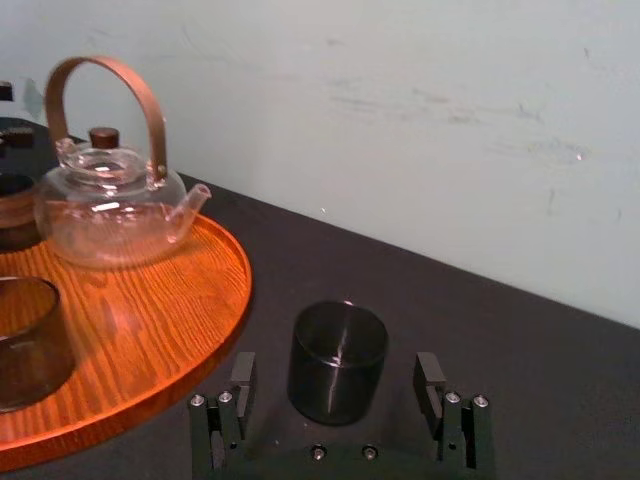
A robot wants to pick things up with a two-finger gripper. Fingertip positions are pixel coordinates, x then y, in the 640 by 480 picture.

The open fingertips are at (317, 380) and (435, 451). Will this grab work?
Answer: No

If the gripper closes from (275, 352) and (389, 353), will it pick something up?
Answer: Yes

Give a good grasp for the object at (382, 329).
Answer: [[276, 348], [395, 374]]

